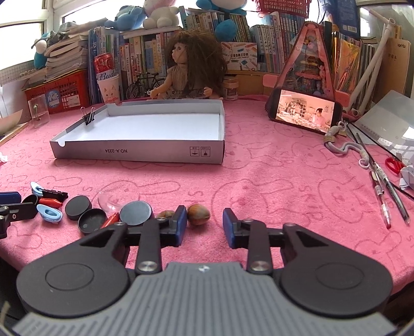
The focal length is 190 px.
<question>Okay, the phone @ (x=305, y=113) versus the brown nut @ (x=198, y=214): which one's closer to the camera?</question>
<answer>The brown nut, I think.</answer>
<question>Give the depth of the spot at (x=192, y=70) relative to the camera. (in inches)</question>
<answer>Around 19 in.</answer>
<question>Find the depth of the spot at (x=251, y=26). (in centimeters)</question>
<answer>I'd say 53 cm.</answer>
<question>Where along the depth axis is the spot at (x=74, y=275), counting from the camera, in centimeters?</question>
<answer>About 4 cm.</answer>
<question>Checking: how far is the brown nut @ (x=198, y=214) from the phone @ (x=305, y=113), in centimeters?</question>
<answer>My estimate is 35 cm.</answer>
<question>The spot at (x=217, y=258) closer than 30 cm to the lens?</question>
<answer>Yes</answer>
